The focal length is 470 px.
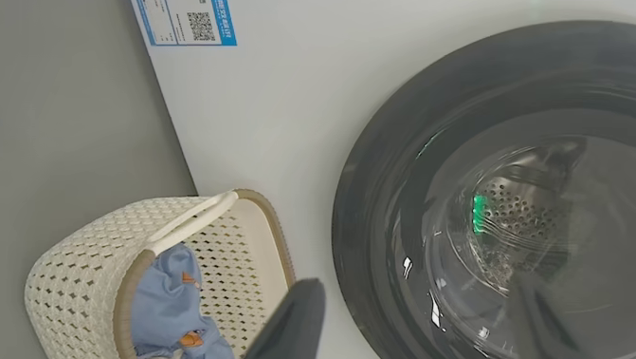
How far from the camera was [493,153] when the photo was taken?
0.419m

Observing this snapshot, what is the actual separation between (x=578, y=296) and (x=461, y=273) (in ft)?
0.448

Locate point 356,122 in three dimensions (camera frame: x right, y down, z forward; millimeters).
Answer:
(38, -54, 458)

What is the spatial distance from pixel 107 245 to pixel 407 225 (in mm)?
264

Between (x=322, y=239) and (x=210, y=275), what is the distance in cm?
15.3

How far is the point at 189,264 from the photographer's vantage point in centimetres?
49.3

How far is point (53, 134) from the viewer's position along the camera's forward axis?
465 millimetres

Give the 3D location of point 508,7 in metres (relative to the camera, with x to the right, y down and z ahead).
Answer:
(0.149, -0.137, 0.356)

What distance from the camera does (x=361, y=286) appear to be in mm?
509

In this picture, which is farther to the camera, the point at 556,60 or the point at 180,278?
the point at 180,278

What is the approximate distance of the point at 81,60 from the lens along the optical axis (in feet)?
1.590

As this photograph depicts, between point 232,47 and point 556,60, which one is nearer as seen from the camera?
point 556,60

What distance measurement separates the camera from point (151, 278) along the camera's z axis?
46.4cm

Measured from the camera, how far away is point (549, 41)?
0.333m

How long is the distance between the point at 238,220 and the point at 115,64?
19.5cm

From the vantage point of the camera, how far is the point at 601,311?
18.32 inches

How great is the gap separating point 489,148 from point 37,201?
39.5 cm

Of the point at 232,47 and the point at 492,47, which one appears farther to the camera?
the point at 232,47

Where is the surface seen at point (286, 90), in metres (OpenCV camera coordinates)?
(-0.028, -0.084, 0.475)

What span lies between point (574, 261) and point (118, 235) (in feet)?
1.473

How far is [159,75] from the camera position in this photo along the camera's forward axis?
20.99 inches
